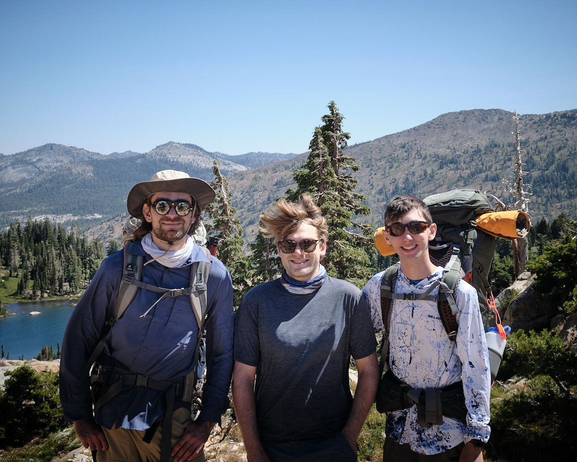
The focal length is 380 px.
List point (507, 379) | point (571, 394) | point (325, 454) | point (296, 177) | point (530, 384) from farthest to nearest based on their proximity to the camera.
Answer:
point (296, 177)
point (507, 379)
point (530, 384)
point (571, 394)
point (325, 454)

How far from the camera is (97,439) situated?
10.3ft

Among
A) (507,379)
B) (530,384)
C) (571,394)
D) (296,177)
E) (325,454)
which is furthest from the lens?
(296,177)

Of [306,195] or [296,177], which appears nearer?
[306,195]

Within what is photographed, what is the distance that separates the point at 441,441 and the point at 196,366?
80.6 inches

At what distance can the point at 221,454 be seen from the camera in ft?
22.5

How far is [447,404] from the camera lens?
9.71ft

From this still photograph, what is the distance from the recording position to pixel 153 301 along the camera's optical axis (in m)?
3.20

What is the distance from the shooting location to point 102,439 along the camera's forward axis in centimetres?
317

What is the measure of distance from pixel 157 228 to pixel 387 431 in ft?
8.61

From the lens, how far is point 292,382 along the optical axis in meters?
3.03

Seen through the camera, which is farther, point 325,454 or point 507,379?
point 507,379

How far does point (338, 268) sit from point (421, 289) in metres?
15.8

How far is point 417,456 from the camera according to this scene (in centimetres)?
308

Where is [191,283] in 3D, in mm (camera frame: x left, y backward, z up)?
(825, -3277, -448)

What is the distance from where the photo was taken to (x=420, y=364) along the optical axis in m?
3.08

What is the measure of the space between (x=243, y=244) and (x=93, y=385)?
61.1ft

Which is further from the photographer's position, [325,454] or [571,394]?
[571,394]

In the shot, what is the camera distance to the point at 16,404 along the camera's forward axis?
63.8ft

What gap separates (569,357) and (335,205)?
11236mm

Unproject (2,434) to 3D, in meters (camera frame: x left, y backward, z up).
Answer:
(14.06, -18.91, -10.00)

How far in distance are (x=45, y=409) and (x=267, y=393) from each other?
72.9ft

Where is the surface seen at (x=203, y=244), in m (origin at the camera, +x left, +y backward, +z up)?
(1.23, -5.53, -0.20)
